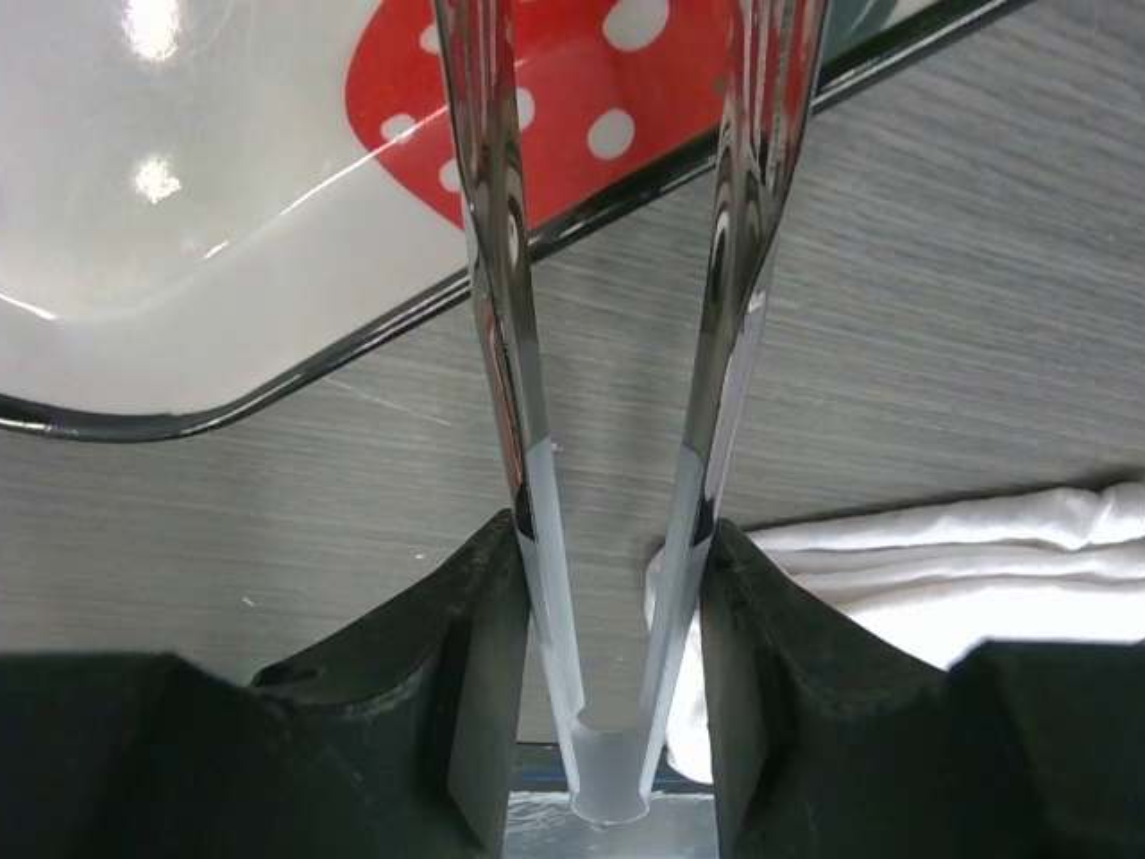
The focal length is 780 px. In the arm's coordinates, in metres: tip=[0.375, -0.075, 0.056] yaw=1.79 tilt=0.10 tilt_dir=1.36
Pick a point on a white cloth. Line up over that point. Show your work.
White cloth: at (1036, 568)
Where the gripper would land: (594, 373)
Offset right in the image ≈ 0.133 m
Offset up in the image ≈ -0.083 m
Image right, in the arm's axes = (cos(yaw), sin(yaw)) = (cos(1.79), sin(1.79)) = (-0.217, 0.976)
Image up, in the arm's axes = (-sin(yaw), cos(yaw)) = (-0.976, -0.217)
Move = offset right × image right + offset up × image up = 0.133 × (-0.217, 0.976) + (-0.083) × (-0.976, -0.217) = (0.052, 0.148) m
New position = tip + move = (0.375, -0.075) + (0.052, 0.148) = (0.427, 0.073) m
Length of the move = √(0.052² + 0.148²) = 0.157 m
Lined up to begin with (within 0.02 m)? 0.157 ≥ 0.02, so no
